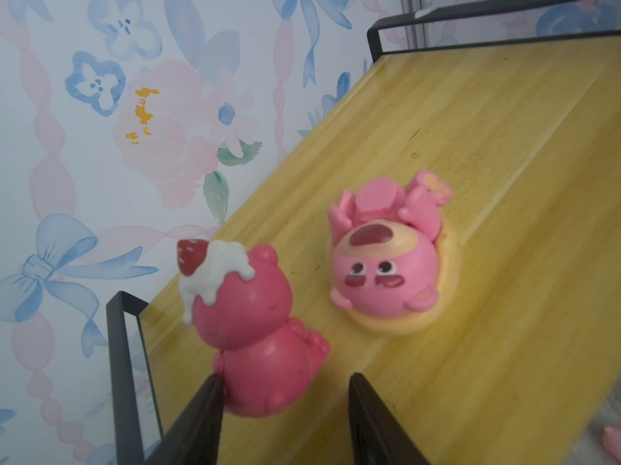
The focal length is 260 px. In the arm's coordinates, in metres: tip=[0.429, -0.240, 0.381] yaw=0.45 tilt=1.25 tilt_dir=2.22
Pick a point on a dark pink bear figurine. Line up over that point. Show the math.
Dark pink bear figurine: pixel (234, 286)
Going straight down, the gripper lands at: (284, 388)
Gap right in the picture ≈ 0.004 m
Gap up in the picture ≈ 0.018 m
Picture right, in the arm's axes = (cos(yaw), sin(yaw)) = (cos(0.45), sin(0.45)) = (0.900, 0.435)
Picture up, in the arm's axes = (-sin(yaw), cos(yaw)) = (-0.435, 0.900)
Move = gap right × picture right + gap up × picture up = 0.004 × (0.900, 0.435) + 0.018 × (-0.435, 0.900) = (-0.004, 0.018) m
Target = tip + move = (0.429, -0.240) + (-0.004, 0.018) = (0.425, -0.222) m
Distance to move = √((-0.004)² + 0.018²) = 0.018 m
Lined up to begin with (within 0.02 m)? 0.018 < 0.02, so yes
